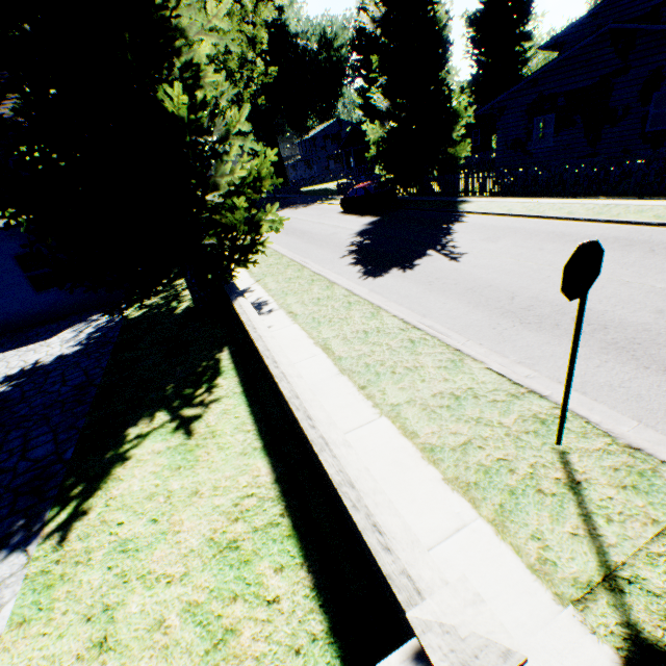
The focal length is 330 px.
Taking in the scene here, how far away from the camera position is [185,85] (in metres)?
8.20

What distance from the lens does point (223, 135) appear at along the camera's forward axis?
7.73 metres

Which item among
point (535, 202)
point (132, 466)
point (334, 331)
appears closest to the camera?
point (132, 466)

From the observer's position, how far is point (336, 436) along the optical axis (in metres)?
3.56

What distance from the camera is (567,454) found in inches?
145

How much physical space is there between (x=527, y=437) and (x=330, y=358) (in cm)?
346

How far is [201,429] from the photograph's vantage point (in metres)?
5.38

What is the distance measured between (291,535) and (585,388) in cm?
434

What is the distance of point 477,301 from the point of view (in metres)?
7.64

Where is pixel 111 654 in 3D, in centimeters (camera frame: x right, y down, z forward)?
(-192, 279, 290)

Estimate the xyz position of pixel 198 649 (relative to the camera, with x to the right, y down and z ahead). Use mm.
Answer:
(-1139, 2678, 2814)

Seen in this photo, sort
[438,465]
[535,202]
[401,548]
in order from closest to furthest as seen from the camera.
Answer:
[401,548] < [438,465] < [535,202]

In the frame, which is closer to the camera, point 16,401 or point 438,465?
point 438,465

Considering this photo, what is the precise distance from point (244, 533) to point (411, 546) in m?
2.08

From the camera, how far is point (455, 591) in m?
2.01

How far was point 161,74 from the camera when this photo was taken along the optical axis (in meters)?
8.31

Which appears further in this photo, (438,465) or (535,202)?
(535,202)

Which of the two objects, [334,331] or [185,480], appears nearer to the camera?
[185,480]

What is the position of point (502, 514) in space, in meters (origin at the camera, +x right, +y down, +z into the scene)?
(1.64, 1.77, 3.24)

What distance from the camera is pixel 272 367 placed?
5.12 m

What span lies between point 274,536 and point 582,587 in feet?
9.09

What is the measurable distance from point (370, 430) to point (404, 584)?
7.62 feet

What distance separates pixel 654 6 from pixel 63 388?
3586cm
